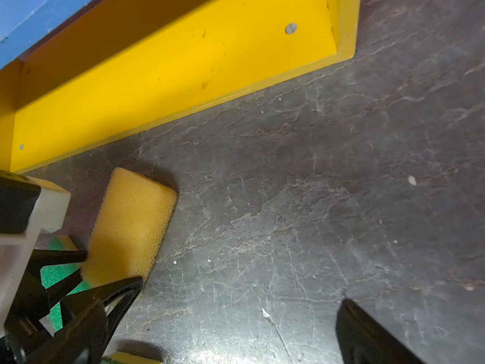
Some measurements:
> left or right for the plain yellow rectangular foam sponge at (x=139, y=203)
I'm going with left.
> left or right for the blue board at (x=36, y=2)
I'm going with left.
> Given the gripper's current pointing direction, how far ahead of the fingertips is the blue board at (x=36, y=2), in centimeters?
9.5cm or so.
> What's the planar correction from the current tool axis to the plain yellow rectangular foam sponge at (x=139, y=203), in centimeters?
Shift 7.9cm left and 3.2cm down.
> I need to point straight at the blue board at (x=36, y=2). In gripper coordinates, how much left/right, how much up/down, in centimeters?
It's 10.2cm left and 11.2cm up.
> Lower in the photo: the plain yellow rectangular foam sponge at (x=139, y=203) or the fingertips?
The fingertips are lower in the photo.
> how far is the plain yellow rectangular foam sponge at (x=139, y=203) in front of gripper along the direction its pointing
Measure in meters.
Looks like 0.135m.
